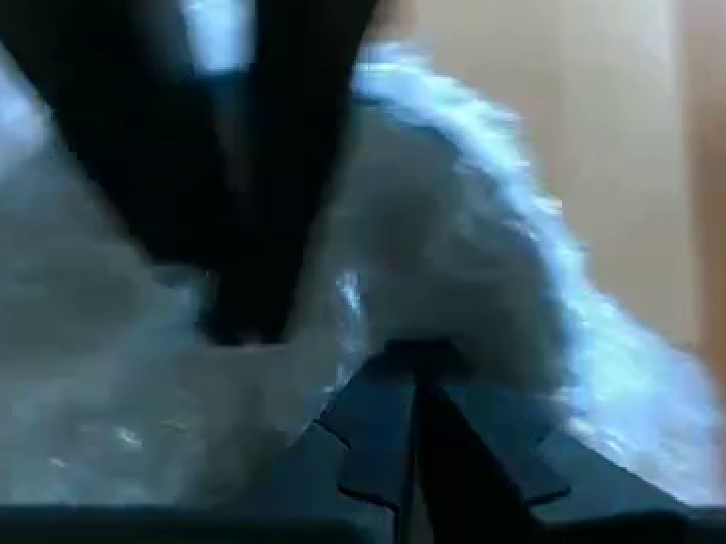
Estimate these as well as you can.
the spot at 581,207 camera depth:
167 millimeters
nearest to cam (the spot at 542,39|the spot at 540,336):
the spot at 540,336
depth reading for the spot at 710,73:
171 millimeters
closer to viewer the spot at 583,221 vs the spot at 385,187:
the spot at 385,187
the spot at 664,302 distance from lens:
173 millimeters
